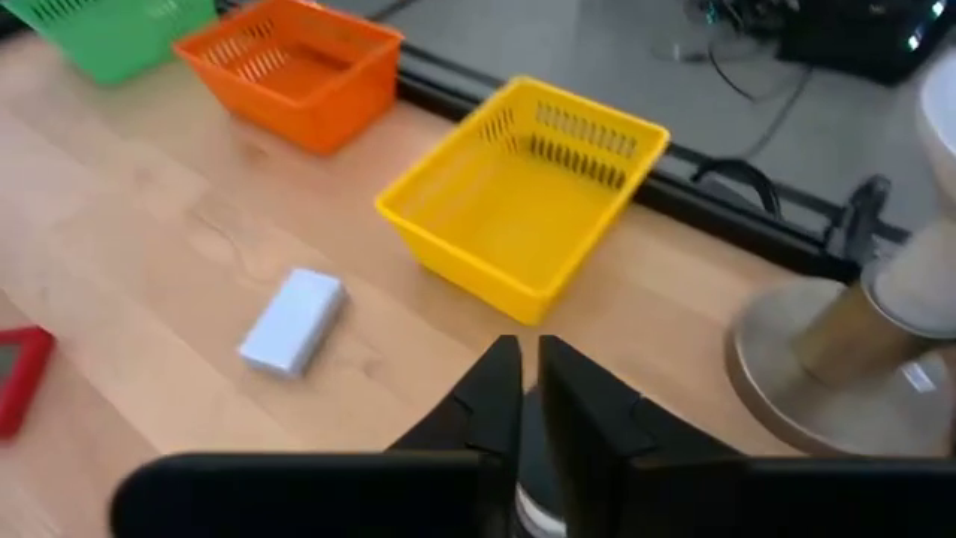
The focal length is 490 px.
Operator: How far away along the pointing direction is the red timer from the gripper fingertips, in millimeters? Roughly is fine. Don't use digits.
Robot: One hundred fifty millimetres
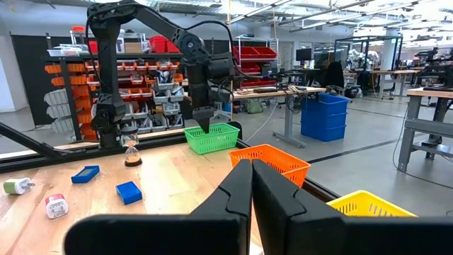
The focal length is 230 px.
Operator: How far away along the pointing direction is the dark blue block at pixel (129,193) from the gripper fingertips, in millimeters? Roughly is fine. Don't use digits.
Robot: Two hundred eighty-one millimetres
